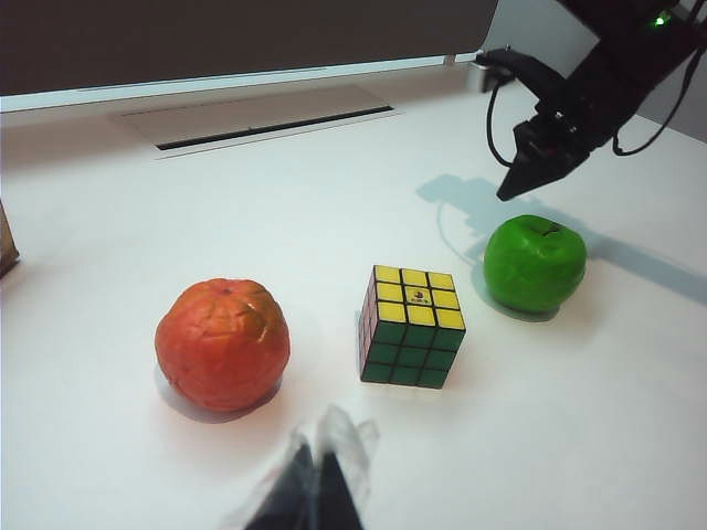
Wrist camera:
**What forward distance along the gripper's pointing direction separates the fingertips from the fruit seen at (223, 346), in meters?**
0.143 metres

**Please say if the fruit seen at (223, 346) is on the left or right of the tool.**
left

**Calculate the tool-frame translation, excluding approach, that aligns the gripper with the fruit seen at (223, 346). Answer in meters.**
left by 0.064 metres, then down by 0.083 metres

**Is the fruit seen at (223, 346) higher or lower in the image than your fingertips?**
higher

